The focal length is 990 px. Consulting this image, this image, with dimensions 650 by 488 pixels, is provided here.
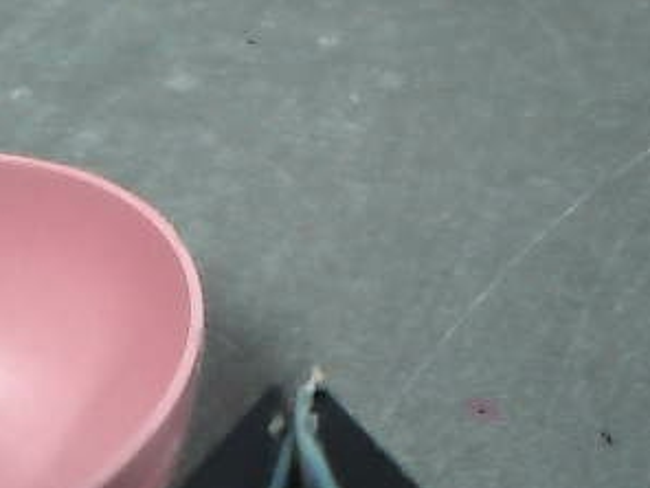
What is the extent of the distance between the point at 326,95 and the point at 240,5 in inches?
4.44

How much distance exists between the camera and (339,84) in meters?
0.47

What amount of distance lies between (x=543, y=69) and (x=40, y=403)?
12.32 inches

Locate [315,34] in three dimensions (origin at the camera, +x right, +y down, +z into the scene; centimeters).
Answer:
(-0.5, -11.1, 52.1)

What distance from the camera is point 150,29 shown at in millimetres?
516

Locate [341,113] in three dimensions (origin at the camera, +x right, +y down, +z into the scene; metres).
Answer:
(0.008, -0.060, 0.453)

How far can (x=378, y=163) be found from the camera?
0.42 meters

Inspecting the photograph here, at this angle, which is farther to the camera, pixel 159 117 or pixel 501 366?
pixel 159 117

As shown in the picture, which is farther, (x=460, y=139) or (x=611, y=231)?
(x=460, y=139)

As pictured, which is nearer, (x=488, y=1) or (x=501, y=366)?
(x=501, y=366)

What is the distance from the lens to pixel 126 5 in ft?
1.78

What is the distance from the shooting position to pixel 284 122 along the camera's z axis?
444 mm

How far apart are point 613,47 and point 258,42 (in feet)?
0.61

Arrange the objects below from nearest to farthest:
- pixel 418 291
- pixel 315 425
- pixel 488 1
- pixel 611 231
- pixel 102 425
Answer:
pixel 315 425 < pixel 102 425 < pixel 418 291 < pixel 611 231 < pixel 488 1

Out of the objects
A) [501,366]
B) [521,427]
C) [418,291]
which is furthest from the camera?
[418,291]

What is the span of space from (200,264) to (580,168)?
16.9 cm

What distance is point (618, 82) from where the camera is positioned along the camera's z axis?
0.49 m

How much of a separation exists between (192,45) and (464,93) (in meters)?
0.14

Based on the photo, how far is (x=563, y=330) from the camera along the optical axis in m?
0.34

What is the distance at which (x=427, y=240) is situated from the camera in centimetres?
37.6

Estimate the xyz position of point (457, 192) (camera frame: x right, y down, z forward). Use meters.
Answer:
(0.054, -0.021, 0.403)

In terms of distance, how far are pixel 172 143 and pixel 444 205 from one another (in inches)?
4.77

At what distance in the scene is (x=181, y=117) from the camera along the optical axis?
17.48 inches
